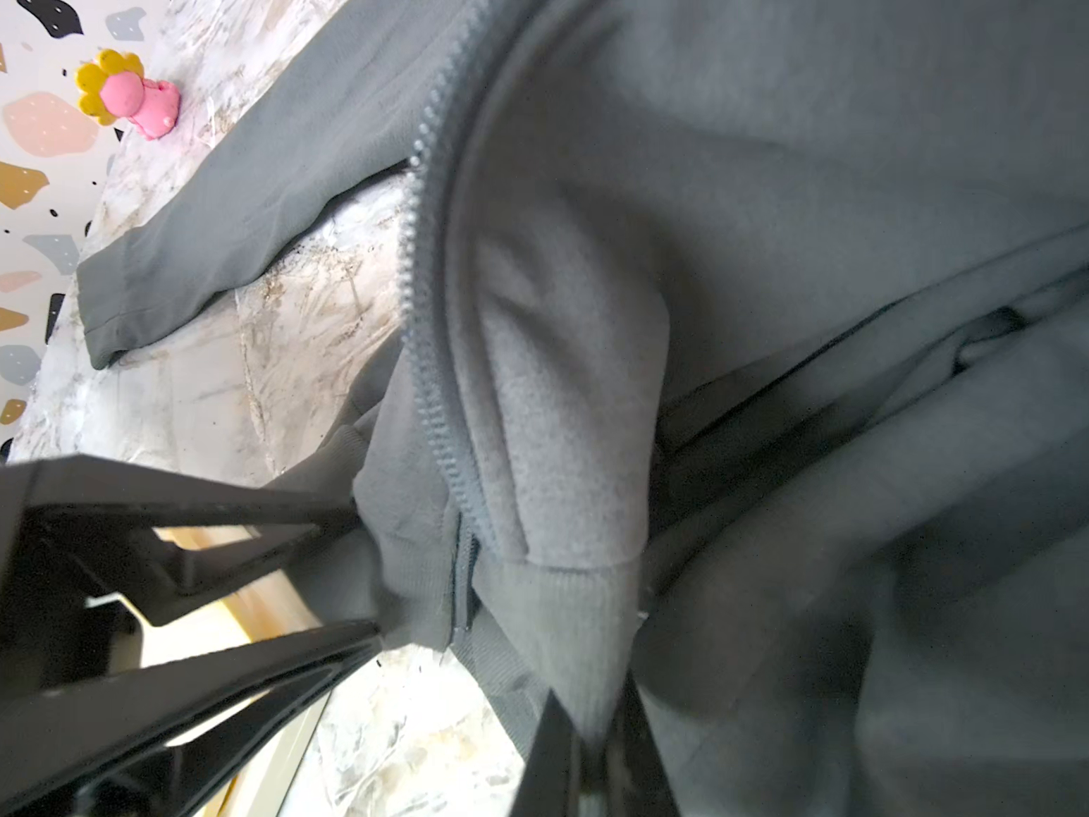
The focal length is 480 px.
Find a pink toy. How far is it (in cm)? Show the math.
Position in the image: (120, 92)
Endpoints: (105, 125), (142, 76)
Size in pixels = √((142 - 105)² + (125 - 76)²) = 61 px
True size ≈ 4.7 cm
Depth = focal length × true size / size in pixels = 480 × 4.7 / 61 = 37.0 cm
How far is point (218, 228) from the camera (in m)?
0.329
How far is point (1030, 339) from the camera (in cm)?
10.1
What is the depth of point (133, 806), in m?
0.118
